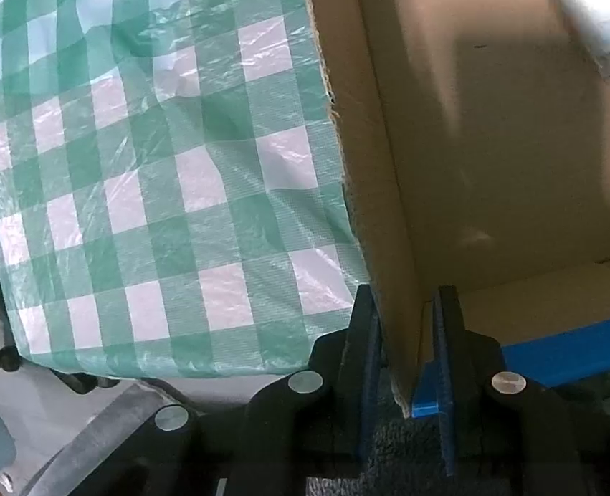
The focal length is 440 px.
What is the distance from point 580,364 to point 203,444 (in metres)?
0.097

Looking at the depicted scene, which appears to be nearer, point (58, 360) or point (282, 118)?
point (282, 118)

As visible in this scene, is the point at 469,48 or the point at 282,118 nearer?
the point at 469,48

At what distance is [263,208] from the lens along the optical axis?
9.43 inches

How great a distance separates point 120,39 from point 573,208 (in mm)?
294

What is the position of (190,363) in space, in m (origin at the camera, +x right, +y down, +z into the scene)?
(-0.073, 0.071, 0.261)

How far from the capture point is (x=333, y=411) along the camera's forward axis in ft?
0.261

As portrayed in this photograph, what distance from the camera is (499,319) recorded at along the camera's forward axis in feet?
0.510

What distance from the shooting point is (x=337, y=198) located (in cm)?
22.8

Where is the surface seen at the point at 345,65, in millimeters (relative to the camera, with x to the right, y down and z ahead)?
(11, -57, 129)

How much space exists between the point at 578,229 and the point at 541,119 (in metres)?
0.061

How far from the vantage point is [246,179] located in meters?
0.240

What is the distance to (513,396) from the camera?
0.230ft

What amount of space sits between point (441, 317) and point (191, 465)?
68 mm

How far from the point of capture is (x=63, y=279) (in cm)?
28.7

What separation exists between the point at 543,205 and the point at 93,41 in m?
0.303

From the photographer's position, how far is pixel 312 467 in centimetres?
7.0

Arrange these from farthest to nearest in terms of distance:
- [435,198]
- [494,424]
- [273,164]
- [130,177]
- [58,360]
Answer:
[58,360], [130,177], [273,164], [435,198], [494,424]

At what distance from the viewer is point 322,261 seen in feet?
0.765

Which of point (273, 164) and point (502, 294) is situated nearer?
point (502, 294)

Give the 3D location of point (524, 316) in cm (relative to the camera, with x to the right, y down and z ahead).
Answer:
(8.1, 2.8, 15.0)

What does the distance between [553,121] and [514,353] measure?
13.3 centimetres

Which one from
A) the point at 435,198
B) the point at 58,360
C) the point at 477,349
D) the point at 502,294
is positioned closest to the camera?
the point at 477,349
